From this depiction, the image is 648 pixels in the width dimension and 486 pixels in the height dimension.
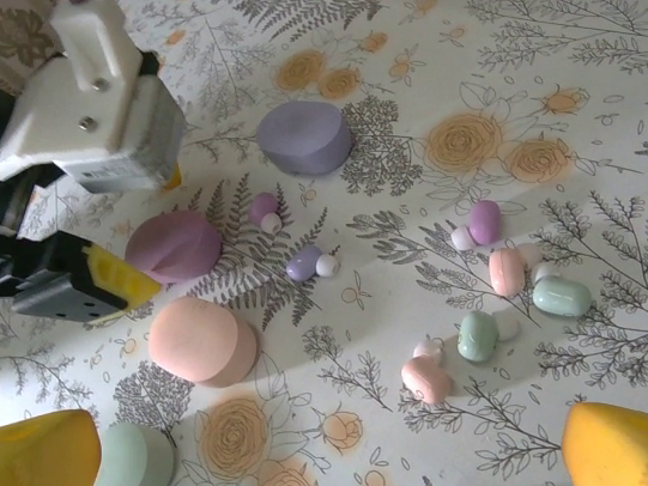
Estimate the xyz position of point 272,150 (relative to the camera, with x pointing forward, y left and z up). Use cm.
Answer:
(28.0, 3.1, 5.5)

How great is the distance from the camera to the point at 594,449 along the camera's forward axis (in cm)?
8.4

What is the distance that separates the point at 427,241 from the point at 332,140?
0.079 meters

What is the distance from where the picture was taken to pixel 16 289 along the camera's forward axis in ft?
0.719

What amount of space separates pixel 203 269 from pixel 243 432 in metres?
0.100

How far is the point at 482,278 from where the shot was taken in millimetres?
216

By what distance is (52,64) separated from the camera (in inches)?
7.83

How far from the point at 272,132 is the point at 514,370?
7.39 inches

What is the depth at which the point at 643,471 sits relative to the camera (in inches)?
2.80

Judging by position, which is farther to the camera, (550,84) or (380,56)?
(380,56)

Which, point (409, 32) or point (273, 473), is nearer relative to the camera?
point (273, 473)

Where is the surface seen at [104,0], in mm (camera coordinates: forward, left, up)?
(174, 81, 90)

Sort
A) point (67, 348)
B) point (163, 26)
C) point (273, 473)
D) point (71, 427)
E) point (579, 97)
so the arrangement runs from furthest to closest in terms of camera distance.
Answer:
point (163, 26)
point (67, 348)
point (579, 97)
point (273, 473)
point (71, 427)

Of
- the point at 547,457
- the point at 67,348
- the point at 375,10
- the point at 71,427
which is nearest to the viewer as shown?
the point at 71,427

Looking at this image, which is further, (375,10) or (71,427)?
(375,10)

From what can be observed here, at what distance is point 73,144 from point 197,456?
15.8 centimetres

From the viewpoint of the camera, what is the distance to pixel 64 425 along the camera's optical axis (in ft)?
0.271

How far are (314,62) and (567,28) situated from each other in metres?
0.165

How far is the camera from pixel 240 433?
228 mm

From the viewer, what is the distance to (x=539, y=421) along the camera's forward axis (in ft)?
0.588

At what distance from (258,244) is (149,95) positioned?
4.57 inches

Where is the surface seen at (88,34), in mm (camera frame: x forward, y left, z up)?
(176, 89, 78)

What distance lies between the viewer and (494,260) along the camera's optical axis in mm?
206
